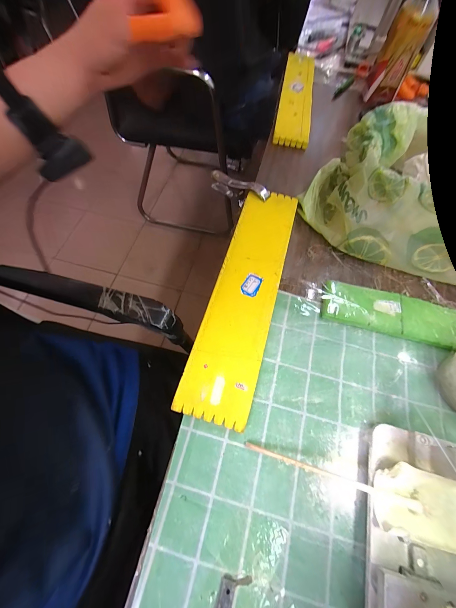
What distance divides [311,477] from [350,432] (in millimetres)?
63

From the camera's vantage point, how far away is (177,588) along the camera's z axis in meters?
0.209

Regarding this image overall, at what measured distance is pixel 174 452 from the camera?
0.830ft

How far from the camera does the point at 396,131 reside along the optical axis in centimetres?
32.0

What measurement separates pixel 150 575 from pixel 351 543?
0.594 ft

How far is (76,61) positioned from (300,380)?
1.484 feet

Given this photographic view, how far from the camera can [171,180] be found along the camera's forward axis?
147.3cm

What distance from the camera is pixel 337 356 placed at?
0.303 metres

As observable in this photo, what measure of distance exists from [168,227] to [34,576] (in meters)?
1.195

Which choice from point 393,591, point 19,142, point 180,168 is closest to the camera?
point 393,591

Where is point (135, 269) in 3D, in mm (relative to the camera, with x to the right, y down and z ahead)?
(-457, -170, 1224)

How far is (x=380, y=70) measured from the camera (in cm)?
51.0

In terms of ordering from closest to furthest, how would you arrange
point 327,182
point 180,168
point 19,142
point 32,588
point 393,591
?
point 393,591, point 32,588, point 19,142, point 327,182, point 180,168

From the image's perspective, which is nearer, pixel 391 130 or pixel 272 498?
pixel 272 498

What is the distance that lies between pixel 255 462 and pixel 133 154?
134.5 cm

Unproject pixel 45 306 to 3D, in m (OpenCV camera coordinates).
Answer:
(-0.495, 0.007, 0.673)

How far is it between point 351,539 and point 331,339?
0.632ft

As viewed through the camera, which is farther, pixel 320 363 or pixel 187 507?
pixel 320 363

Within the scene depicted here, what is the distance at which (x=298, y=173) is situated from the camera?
1.504ft

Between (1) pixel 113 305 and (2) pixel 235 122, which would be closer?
(1) pixel 113 305

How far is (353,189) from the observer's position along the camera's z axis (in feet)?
1.028

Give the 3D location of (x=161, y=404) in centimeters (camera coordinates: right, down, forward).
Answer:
(-10.5, 15.8, 38.8)

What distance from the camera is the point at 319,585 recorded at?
21.5 centimetres
